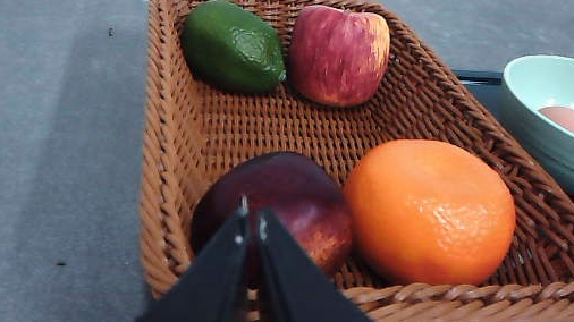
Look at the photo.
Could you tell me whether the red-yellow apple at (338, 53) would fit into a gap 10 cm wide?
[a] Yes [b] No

[a]

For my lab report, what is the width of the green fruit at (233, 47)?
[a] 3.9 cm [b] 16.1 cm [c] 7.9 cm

[c]

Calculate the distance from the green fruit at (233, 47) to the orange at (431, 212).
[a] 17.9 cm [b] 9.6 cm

[a]

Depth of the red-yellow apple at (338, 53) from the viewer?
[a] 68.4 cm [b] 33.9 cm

[b]

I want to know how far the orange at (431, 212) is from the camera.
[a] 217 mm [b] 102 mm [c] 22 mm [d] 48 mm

[a]

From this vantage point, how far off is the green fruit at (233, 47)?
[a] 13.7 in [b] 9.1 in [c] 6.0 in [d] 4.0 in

[a]

